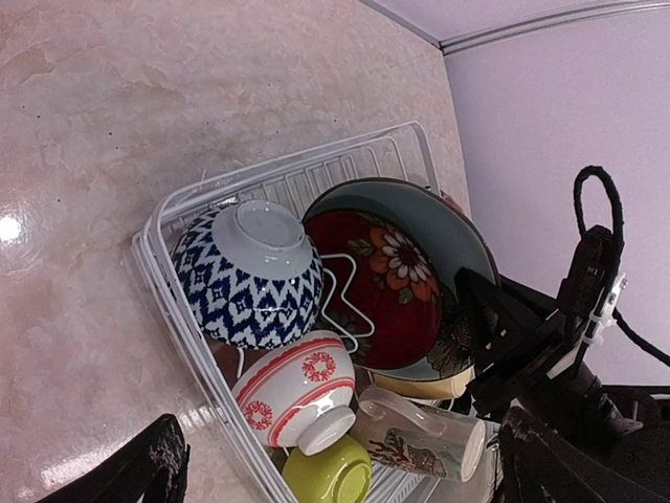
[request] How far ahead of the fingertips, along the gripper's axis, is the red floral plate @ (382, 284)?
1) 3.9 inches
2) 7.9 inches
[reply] 2
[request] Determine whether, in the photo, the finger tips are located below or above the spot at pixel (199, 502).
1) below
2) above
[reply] 2
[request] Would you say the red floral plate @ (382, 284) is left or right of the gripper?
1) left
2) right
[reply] 2
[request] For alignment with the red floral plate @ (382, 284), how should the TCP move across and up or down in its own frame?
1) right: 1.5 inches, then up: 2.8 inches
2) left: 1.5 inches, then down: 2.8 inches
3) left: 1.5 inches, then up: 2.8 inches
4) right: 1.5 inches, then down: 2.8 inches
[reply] 4
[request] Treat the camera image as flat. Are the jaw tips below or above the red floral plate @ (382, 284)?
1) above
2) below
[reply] 2
